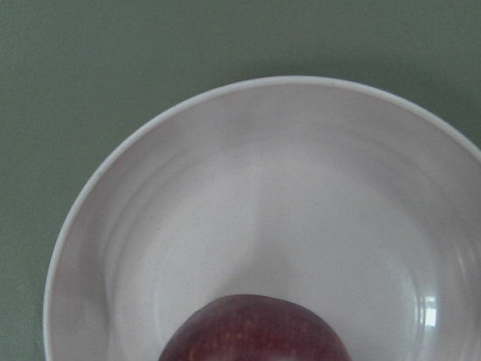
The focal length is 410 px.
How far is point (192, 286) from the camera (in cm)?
19.0
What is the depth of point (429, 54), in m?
0.180
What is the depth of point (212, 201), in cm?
18.6
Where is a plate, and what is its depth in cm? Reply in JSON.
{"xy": [320, 194], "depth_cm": 18.3}
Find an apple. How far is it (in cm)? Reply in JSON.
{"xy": [247, 350], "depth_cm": 14.6}
